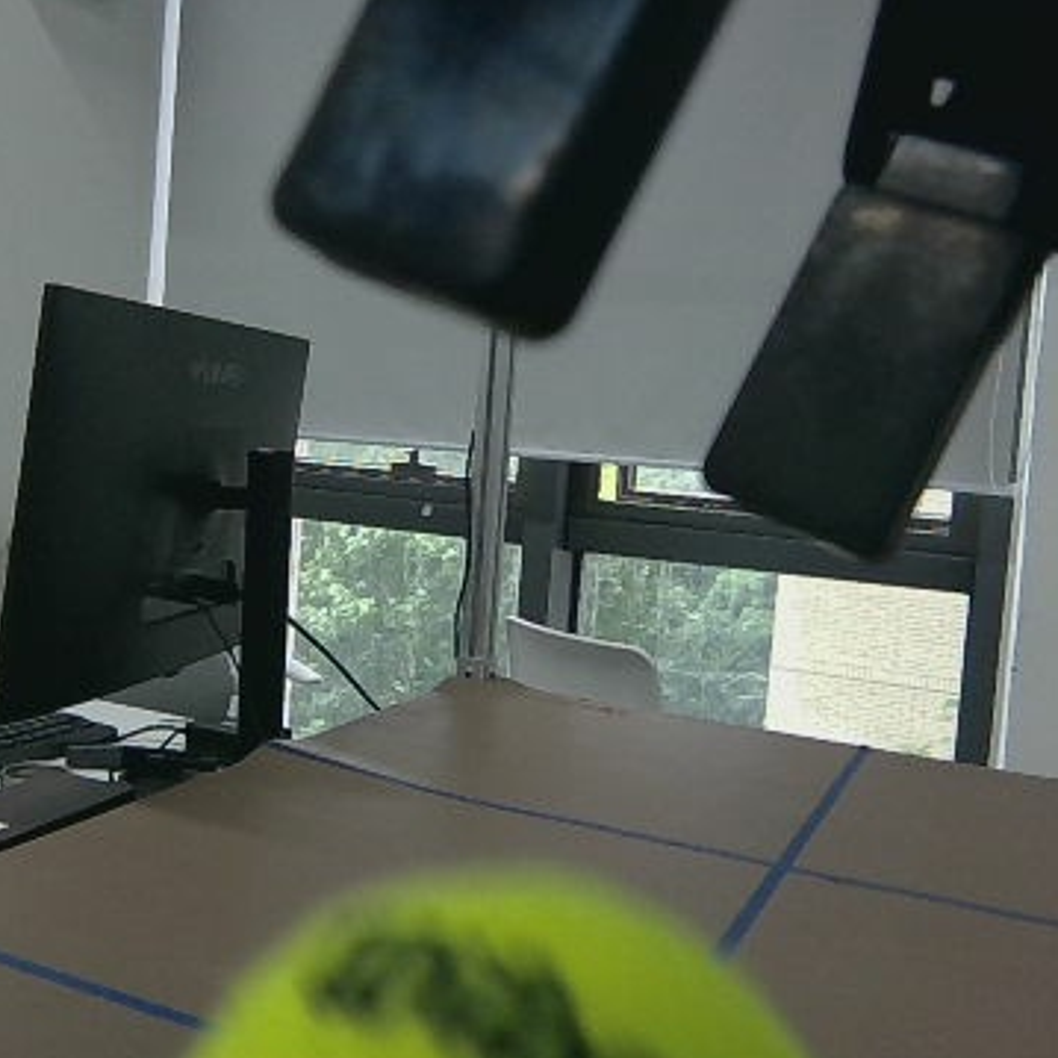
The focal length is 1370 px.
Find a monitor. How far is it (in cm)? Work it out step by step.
Location: (151, 531)
Endpoints: (138, 681), (180, 315)
Span in pixels = √((180 - 138)² + (681 - 315)²) = 368 px
Physical span ≈ 30.8 cm
Depth = focal length × physical span / span in pixels = 1370 × 30.8 / 368 = 114.7 cm
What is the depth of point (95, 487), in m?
1.035
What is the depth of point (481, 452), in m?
1.398
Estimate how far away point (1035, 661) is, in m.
2.177
